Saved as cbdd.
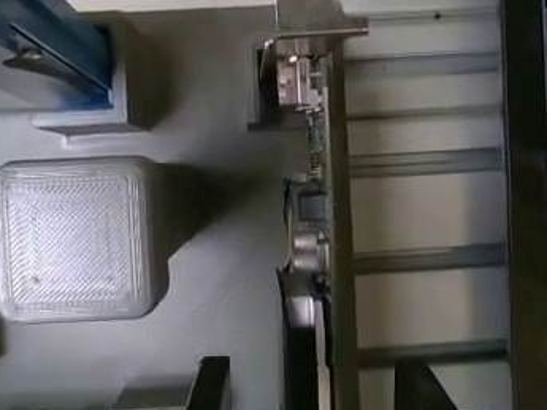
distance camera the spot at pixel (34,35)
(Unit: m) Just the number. 0.143
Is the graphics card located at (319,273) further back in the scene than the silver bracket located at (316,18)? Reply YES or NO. YES.
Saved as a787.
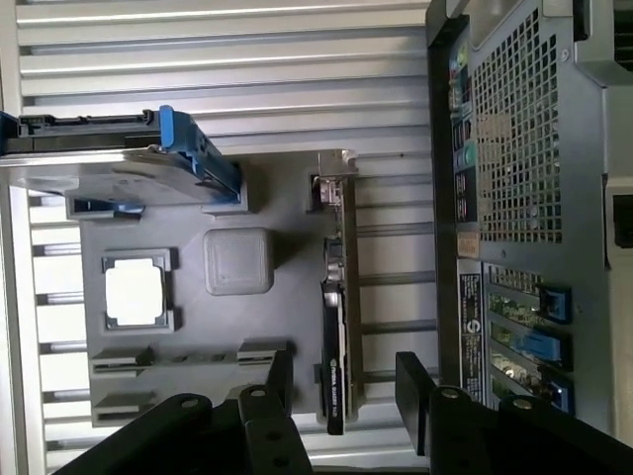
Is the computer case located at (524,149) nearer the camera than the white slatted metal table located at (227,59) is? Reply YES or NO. YES.
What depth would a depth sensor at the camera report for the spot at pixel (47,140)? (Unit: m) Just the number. 0.156
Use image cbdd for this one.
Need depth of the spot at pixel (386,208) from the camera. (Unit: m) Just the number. 0.255
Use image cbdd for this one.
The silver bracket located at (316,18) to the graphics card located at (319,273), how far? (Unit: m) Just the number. 0.074
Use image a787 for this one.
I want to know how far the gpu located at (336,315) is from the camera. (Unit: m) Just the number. 0.233
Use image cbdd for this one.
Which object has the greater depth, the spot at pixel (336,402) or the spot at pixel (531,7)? spot at pixel (531,7)
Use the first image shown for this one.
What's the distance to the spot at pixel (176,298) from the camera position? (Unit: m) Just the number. 0.246
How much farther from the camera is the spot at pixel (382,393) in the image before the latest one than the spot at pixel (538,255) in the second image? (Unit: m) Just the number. 0.069
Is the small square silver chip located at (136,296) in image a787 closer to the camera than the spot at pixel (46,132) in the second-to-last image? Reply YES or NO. NO.
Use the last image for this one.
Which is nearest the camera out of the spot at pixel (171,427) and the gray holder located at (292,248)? spot at pixel (171,427)
